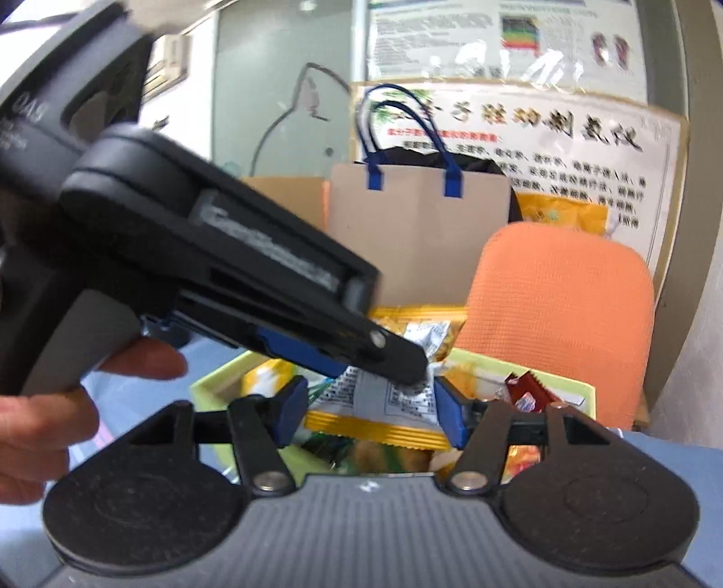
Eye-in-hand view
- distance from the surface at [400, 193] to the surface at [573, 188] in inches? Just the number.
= 18.0
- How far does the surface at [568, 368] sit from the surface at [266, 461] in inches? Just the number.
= 23.4
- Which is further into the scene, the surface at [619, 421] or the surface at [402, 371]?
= surface at [619, 421]
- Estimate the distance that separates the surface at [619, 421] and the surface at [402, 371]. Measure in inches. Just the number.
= 23.2
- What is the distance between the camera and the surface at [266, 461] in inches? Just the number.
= 2.4
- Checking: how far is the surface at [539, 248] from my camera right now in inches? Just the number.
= 21.1
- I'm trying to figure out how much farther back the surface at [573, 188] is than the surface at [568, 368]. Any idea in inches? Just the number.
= 8.0
